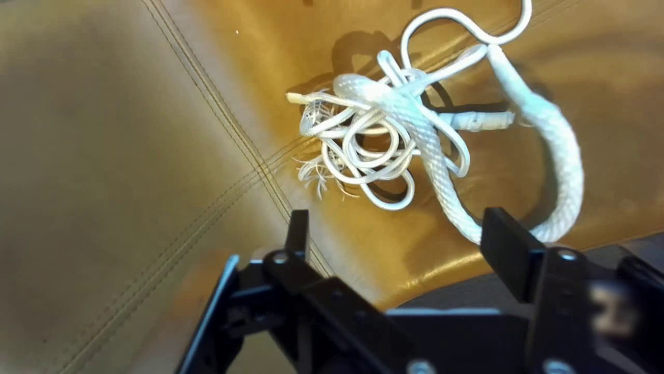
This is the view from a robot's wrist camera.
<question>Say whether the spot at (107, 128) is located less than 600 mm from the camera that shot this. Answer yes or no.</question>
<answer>yes</answer>
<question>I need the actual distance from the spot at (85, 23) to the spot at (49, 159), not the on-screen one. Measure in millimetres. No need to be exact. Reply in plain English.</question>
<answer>Going straight from the spot at (85, 23) to the spot at (49, 159) covers 105 mm.</answer>
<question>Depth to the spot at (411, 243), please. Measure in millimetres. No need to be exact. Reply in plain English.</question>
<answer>The camera is separated from the spot at (411, 243) by 396 mm.</answer>
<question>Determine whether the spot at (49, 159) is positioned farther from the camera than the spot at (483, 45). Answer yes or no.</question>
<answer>no</answer>
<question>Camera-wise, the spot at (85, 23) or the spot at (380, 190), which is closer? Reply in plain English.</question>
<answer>Depth-wise, of the spot at (85, 23) and the spot at (380, 190), the nearer is the spot at (85, 23).</answer>
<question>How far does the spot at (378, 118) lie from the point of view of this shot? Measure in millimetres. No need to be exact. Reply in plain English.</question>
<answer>From the viewpoint of this photo, the spot at (378, 118) is 335 mm away.</answer>
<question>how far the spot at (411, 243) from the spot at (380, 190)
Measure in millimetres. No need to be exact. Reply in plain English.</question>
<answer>In the real scene, the spot at (411, 243) and the spot at (380, 190) are separated by 66 mm, point to point.</answer>
